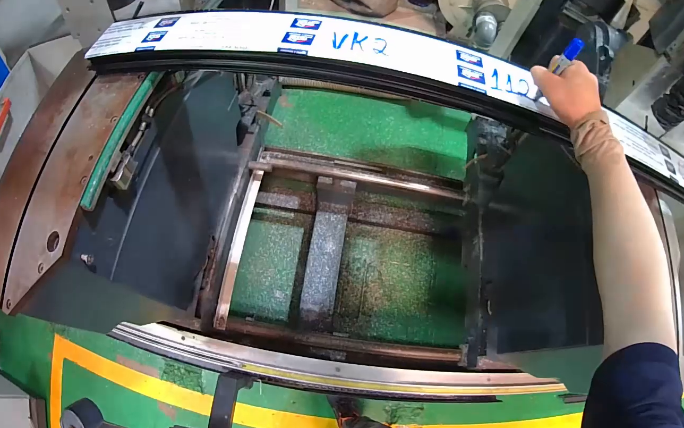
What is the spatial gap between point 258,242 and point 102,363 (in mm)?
1089

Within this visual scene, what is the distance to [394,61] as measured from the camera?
0.401m

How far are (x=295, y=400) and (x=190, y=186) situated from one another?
1.013 metres

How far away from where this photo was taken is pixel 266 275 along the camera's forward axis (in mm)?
1534

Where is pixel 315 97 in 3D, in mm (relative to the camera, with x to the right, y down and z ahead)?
(-199, -797, 2157)

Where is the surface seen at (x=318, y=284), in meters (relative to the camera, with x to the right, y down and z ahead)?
(-0.099, 0.289, 1.338)

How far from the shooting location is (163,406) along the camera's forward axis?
1.270 m

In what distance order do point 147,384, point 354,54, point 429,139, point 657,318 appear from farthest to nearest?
point 429,139
point 147,384
point 354,54
point 657,318

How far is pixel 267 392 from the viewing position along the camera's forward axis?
121.5cm

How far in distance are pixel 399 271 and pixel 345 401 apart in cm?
67.5

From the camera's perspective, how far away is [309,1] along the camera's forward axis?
203.8cm

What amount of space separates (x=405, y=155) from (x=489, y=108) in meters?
1.541

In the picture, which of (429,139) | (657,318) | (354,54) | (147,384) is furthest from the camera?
(429,139)

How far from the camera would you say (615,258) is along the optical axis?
0.251m

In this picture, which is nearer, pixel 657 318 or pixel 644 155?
pixel 657 318

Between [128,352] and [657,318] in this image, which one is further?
[128,352]

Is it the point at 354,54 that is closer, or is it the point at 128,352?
the point at 354,54

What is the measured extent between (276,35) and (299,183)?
1.280 m

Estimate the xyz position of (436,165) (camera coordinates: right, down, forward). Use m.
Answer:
(0.563, -0.294, 1.897)

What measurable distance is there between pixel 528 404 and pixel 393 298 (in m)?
0.850

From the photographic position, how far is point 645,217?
0.777 feet

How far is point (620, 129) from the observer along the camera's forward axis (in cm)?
42.7

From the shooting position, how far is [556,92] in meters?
0.321
